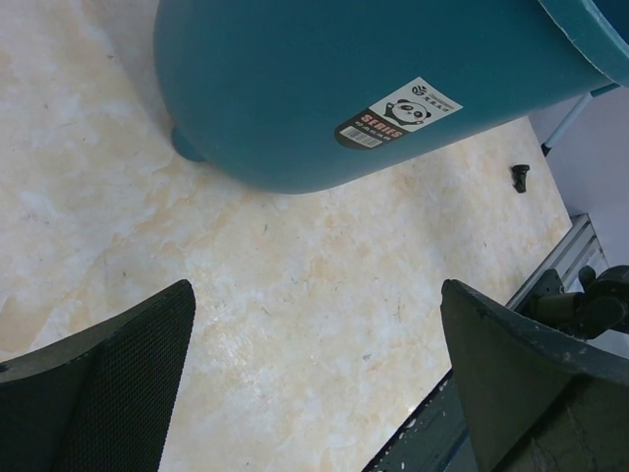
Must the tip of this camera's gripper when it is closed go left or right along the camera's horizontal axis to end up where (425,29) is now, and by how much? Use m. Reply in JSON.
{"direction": "right", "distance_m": 0.041}

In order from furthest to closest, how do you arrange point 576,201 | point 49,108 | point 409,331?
point 576,201 > point 409,331 > point 49,108

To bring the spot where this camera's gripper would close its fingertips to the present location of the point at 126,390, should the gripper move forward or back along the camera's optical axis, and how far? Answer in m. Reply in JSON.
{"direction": "back", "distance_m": 0.053}

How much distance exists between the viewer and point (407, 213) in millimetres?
485

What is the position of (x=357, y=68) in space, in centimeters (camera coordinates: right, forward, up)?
(1.9, 19.0, 7.5)

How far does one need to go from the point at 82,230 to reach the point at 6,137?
73 millimetres

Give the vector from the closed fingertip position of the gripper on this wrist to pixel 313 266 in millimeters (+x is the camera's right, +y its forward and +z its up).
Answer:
(-2, 240, -9)

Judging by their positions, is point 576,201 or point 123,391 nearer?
point 123,391

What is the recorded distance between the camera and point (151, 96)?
331mm

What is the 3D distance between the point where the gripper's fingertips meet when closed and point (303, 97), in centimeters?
11.3

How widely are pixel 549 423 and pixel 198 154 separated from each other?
0.994 feet

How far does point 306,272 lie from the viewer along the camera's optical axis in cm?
38.4

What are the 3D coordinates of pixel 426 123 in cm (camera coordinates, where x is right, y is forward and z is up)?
(5.5, 21.1, 5.6)

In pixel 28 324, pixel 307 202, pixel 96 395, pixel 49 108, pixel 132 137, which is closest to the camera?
pixel 96 395

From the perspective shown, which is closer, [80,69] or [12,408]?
[12,408]

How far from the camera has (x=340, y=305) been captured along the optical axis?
39.9cm

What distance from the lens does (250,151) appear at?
0.271m

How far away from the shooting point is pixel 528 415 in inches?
3.40

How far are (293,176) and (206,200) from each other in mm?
90

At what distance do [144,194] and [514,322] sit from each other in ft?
0.909

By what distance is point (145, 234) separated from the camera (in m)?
0.307

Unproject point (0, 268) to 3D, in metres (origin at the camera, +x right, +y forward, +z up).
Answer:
(-0.188, 0.252, -0.020)

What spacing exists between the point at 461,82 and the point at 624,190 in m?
0.716

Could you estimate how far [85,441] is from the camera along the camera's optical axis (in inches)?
3.16

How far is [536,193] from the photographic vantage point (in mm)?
687

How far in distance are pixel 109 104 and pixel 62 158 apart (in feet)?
0.180
